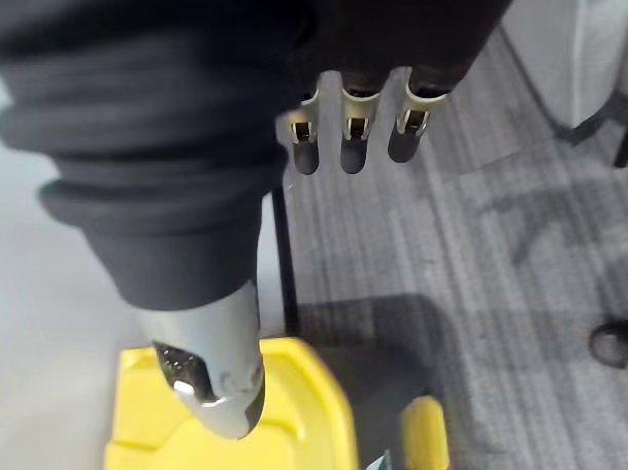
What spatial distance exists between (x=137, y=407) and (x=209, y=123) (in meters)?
0.444

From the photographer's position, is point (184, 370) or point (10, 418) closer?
point (184, 370)

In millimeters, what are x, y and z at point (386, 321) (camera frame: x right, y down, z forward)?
(153, 182, 663)

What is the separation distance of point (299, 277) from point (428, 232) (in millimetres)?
343

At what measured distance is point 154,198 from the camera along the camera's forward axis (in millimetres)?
47

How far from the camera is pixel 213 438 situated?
11.48 inches

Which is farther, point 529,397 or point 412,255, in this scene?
point 412,255

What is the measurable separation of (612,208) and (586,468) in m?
0.392

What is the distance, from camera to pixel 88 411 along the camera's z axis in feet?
1.293

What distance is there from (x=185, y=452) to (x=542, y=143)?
713 millimetres

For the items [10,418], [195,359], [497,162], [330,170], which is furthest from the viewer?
[330,170]

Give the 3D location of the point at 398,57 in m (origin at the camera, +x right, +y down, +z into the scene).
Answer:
(0.018, -0.039, 0.070)

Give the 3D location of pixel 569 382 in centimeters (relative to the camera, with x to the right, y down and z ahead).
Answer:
(39.2, 22.7, 48.2)

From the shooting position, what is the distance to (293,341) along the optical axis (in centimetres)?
30.7

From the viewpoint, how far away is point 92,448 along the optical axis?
384mm

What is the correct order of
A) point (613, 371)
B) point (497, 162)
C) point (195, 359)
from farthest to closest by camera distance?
point (497, 162) → point (613, 371) → point (195, 359)

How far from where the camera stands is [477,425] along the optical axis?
53.0 centimetres

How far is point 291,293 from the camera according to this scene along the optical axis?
2.714 feet

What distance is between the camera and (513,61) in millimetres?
630

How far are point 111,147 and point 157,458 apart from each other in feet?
1.323

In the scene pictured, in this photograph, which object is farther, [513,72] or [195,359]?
[513,72]

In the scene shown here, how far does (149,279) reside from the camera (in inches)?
2.07

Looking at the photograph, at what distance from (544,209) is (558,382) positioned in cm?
28.2
